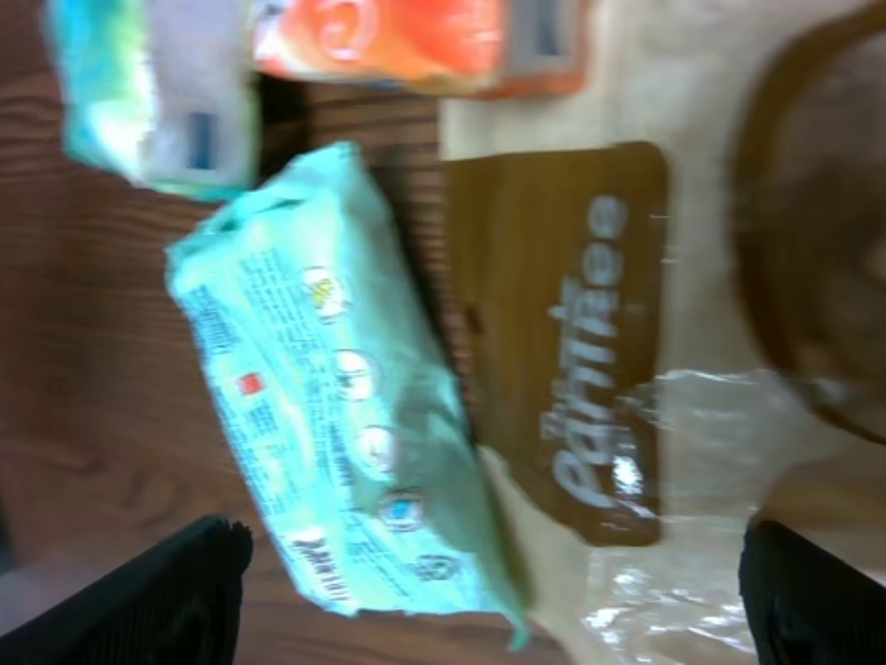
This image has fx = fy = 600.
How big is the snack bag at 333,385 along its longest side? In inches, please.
4.4 inches

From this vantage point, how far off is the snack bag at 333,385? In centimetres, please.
14.3 centimetres

